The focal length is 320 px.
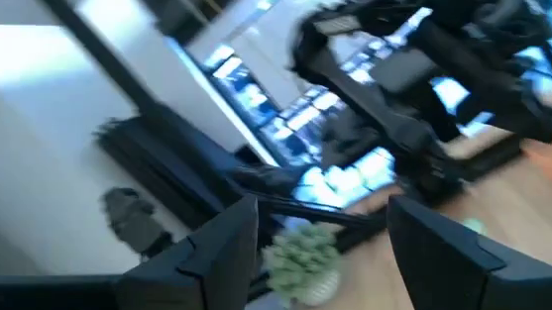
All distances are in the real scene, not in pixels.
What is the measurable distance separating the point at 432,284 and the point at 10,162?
3698 millimetres

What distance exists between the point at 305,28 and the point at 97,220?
316.2cm

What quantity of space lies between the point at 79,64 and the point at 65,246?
1671mm

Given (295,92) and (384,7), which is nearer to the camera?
(384,7)

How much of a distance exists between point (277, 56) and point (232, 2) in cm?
69.0

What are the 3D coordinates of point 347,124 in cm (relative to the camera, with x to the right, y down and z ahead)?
(26.6, -11.4, 117.9)

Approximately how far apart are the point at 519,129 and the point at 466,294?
1.224ft

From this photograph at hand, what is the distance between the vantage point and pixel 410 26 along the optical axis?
39.0 centimetres

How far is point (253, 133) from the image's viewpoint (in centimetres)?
366.9

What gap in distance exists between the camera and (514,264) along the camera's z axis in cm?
5.8

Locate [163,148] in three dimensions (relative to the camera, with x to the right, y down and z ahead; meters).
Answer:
(-1.016, -0.062, 2.962)

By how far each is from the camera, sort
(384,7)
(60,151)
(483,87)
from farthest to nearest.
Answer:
(60,151) → (384,7) → (483,87)

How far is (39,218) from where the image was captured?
302.8 cm

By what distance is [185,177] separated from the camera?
2912 mm

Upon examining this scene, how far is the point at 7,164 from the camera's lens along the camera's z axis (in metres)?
2.926

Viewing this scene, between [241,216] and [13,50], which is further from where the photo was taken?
[13,50]

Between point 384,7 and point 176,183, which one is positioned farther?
point 176,183

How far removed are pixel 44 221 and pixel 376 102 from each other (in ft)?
11.237

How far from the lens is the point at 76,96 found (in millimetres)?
2897

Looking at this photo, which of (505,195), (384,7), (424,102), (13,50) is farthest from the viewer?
(13,50)

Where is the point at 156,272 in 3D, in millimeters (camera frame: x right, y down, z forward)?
(-22, 22, 61)

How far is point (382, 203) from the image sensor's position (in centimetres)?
74.9

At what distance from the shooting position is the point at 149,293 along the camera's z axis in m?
0.043
